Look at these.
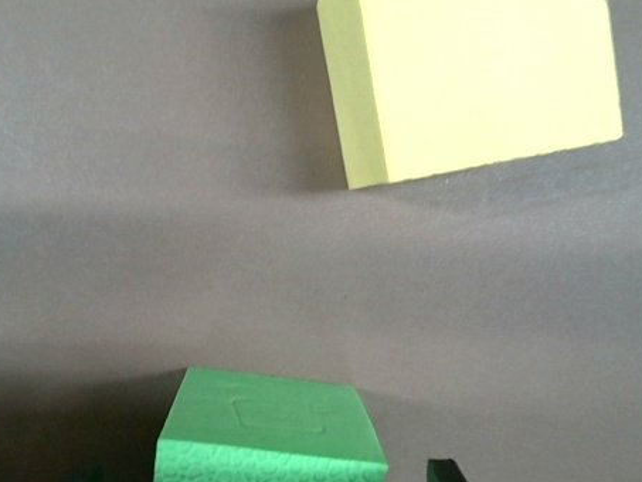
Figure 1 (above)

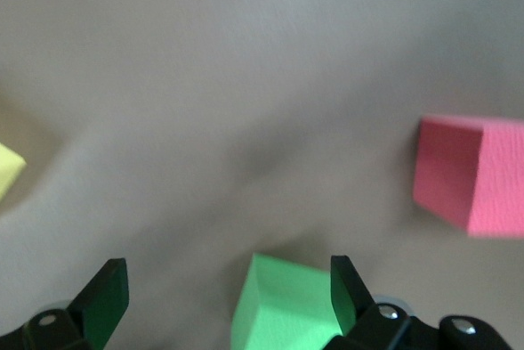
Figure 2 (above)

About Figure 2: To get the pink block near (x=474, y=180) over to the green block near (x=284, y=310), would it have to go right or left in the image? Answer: left
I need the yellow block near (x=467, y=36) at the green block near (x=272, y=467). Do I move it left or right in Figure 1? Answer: left
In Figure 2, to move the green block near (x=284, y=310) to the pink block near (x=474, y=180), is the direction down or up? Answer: up
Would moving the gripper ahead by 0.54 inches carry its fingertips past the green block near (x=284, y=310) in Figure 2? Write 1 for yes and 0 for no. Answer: 0
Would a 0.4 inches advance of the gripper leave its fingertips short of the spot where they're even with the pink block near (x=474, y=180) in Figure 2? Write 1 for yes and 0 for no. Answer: 1
